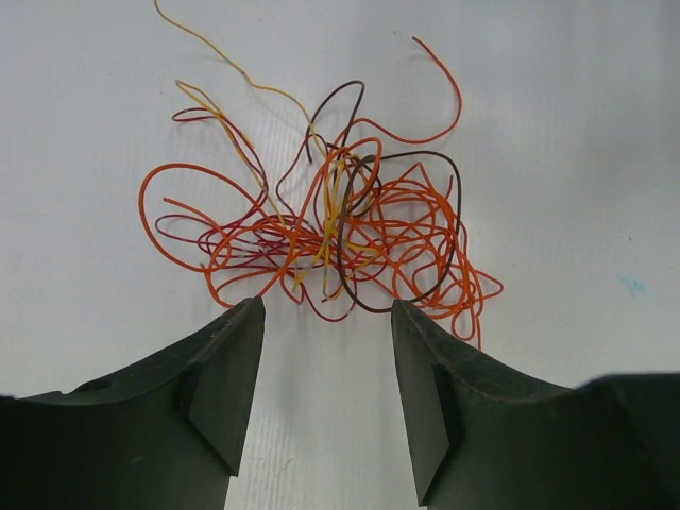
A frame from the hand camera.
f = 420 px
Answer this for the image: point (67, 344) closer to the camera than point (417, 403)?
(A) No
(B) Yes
A
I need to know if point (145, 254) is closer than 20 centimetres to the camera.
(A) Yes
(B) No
B
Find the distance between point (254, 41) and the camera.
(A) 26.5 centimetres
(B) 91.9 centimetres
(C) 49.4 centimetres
A
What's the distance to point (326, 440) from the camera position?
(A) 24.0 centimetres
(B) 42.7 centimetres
A
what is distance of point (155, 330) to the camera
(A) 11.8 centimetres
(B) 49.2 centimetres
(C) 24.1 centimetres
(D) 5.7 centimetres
C
